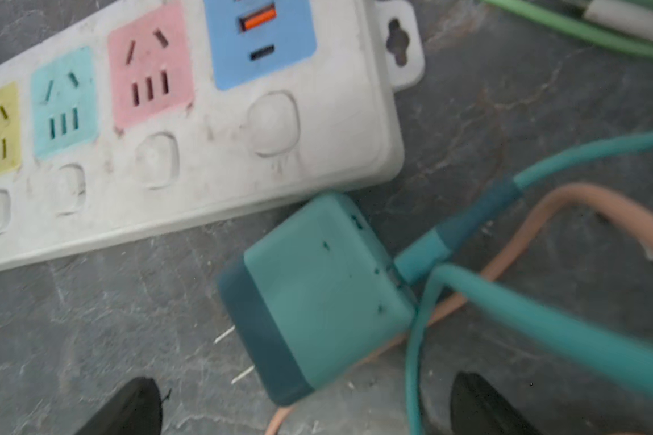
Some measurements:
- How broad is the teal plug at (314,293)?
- 47 mm
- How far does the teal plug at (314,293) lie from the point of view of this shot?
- 103 mm
